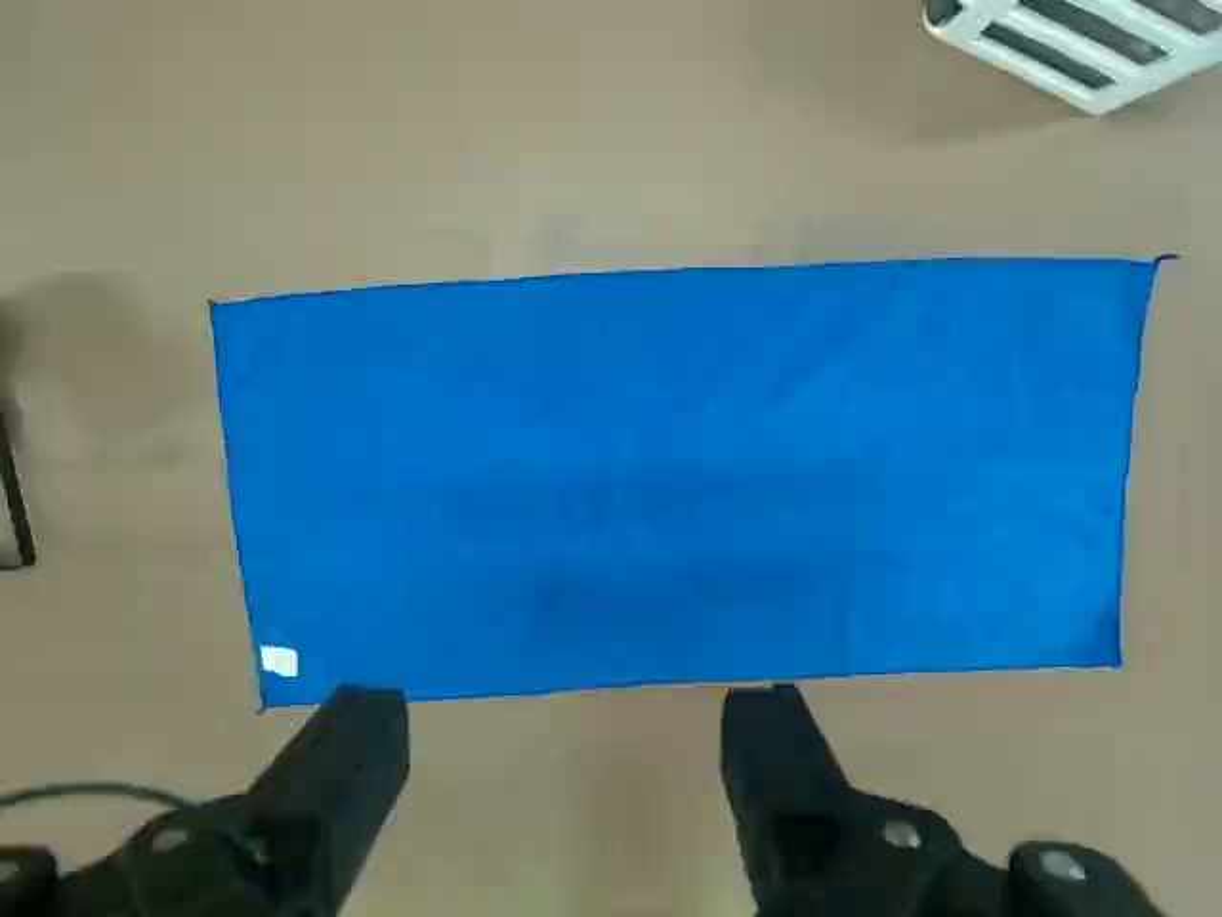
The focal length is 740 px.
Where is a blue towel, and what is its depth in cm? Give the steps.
Pixel: (833, 469)
Opposite edges: (231, 500), (1127, 456)
Span in pixels = √((1127 − 231)² + (500 − 456)²) = 897 px
Physical span ≈ 73.4 cm
Depth = focal length × physical span / span in pixels = 740 × 73.4 / 897 = 60.6 cm
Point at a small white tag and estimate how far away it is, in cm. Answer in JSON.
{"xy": [277, 660], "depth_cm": 62.4}
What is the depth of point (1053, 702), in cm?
63.8
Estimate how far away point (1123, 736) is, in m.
0.644
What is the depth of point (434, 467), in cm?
59.5
